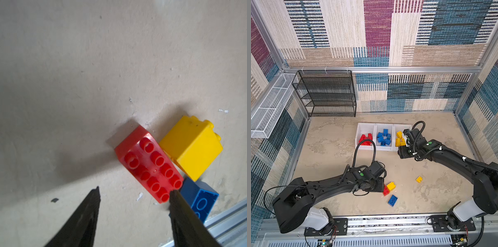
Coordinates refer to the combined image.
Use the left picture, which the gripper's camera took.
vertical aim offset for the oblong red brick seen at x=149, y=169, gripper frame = 0.3 centimeters up.
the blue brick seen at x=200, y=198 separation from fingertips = 8.6 centimeters.
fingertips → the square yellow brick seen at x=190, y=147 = 5.4 centimeters.
